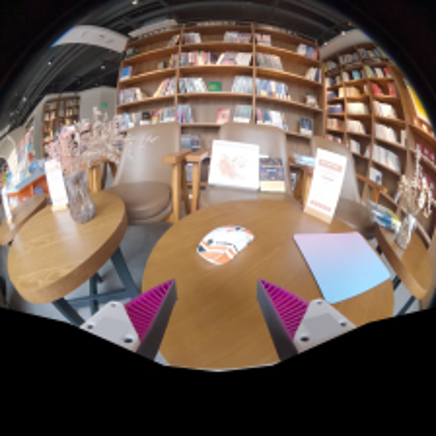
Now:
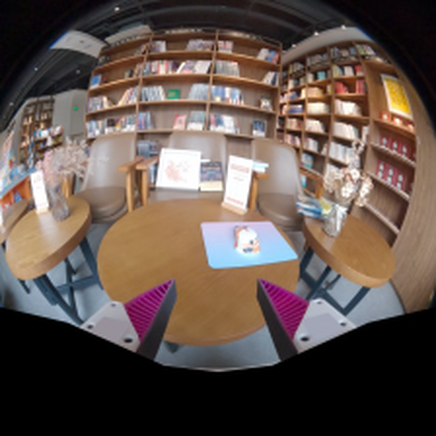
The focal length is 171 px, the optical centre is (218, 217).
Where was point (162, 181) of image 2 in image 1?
[215, 178]
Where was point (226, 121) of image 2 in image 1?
[274, 117]
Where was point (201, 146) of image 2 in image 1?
[258, 140]
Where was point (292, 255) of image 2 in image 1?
[386, 274]
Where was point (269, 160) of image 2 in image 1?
hidden
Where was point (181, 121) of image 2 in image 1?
[225, 115]
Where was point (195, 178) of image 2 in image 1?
[254, 175]
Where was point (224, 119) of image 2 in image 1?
[272, 115]
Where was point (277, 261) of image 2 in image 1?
[378, 282]
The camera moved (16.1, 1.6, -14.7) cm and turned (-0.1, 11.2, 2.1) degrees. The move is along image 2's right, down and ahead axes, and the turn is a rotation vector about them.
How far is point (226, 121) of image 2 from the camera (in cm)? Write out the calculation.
In image 1: (274, 117)
Lens distortion: too large to triangulate
Depth by eye ≈ 178.7 cm
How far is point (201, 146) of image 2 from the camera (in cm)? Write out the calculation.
In image 1: (258, 140)
Lens distortion: too large to triangulate
Depth by eye ≈ 115.9 cm
